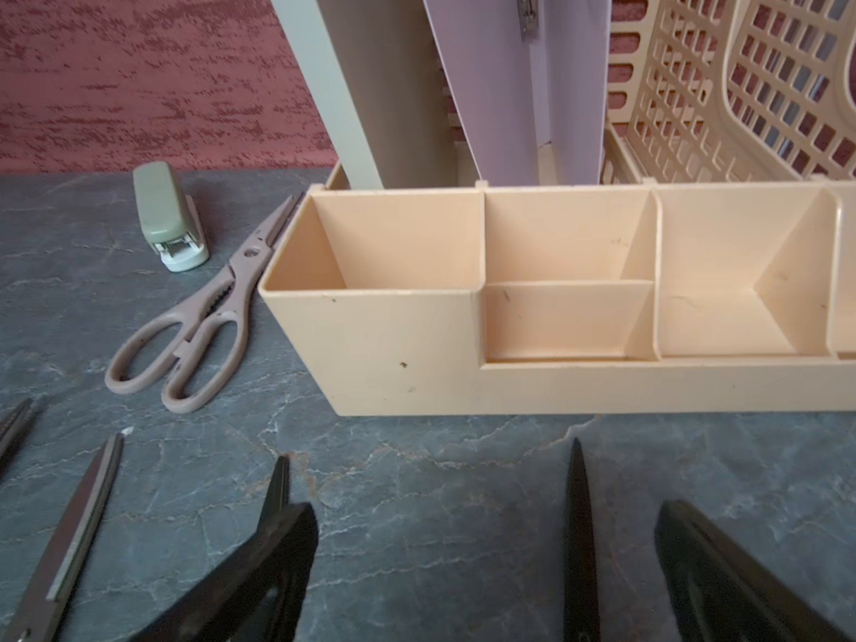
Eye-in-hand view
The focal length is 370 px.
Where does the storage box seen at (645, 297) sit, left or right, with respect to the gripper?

For the storage box seen at (645, 297), it's right.

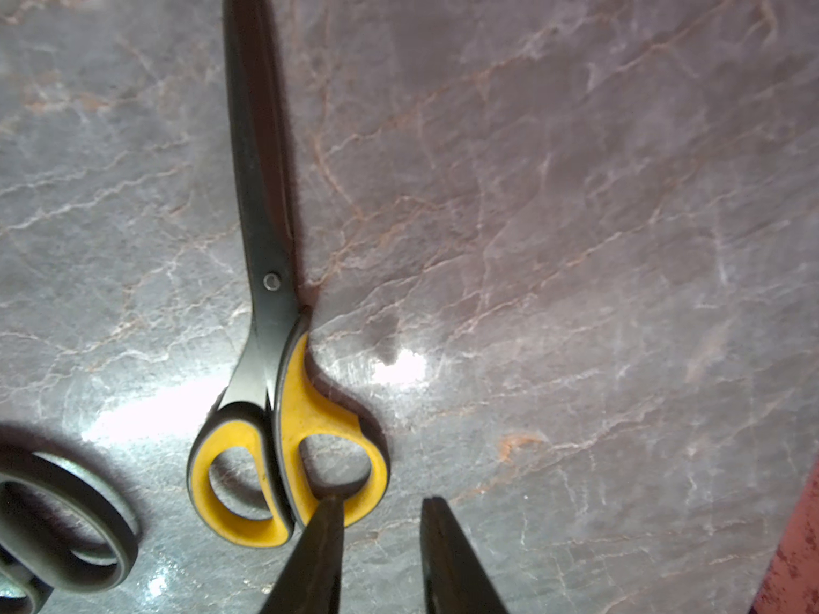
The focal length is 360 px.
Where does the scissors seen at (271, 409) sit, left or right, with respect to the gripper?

For the scissors seen at (271, 409), it's left.

